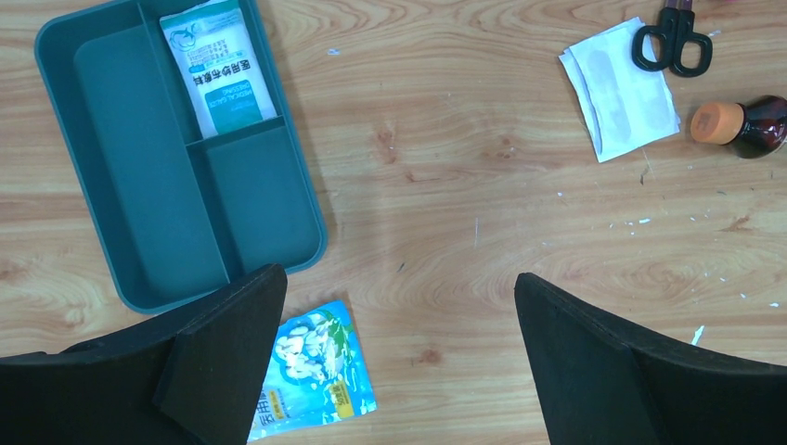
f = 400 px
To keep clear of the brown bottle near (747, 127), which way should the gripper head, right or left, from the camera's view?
Left.
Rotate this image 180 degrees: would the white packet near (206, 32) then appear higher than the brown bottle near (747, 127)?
No.
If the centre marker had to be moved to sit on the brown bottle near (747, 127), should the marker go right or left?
Right.
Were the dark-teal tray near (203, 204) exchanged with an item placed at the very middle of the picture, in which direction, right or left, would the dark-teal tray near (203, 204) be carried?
Right.
